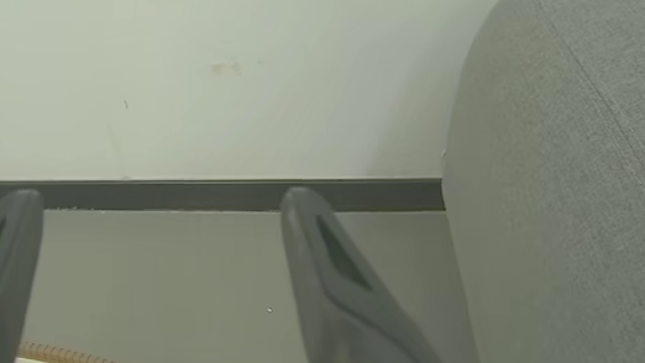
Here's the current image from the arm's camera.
The spot at [177, 205] appears at a camera distance of 78.7cm.
The straight-line distance between the spot at [360, 133] and the spot at [367, 133] is 0.8cm.
The range from the camera to the spot at [307, 40] is 64.0cm.
The spot at [367, 133] sits 70.8cm from the camera.
The spot at [383, 157] is at a depth of 72.6cm.
Of the spot at [234, 225] and the spot at [630, 217], the shallower in depth is the spot at [630, 217].
The spot at [360, 133] lies at roughly 70.8cm from the camera.
